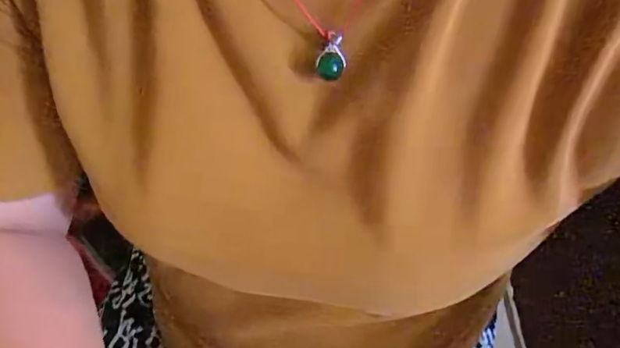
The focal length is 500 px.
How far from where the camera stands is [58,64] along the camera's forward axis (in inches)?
8.36

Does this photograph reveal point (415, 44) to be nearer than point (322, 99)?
Yes

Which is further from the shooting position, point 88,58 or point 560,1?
point 88,58

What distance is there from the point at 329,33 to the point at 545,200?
0.362 feet

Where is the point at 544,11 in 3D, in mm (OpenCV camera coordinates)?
(79, -54, 166)

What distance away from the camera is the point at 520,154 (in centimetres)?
19.4

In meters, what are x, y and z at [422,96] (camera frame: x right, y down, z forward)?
(0.042, -0.029, 0.187)

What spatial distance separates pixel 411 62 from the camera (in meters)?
0.18

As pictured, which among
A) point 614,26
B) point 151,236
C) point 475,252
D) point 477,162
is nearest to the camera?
point 614,26

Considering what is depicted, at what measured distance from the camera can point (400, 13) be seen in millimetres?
178

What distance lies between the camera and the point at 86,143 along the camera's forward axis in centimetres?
22.9

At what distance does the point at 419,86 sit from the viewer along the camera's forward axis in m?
0.18

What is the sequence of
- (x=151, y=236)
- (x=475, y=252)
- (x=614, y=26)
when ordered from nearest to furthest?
(x=614, y=26), (x=475, y=252), (x=151, y=236)

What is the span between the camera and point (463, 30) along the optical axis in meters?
0.17

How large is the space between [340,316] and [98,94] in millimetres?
181

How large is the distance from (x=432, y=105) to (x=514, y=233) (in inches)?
2.70

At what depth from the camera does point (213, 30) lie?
0.20 m

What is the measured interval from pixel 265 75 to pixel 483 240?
4.57 inches

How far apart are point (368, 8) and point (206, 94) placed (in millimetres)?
77

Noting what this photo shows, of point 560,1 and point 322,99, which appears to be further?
point 322,99

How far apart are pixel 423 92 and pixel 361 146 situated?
3.3 cm

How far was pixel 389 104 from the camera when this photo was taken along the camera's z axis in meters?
0.19

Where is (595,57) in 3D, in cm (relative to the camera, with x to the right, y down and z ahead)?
(9.7, -4.0, 16.8)
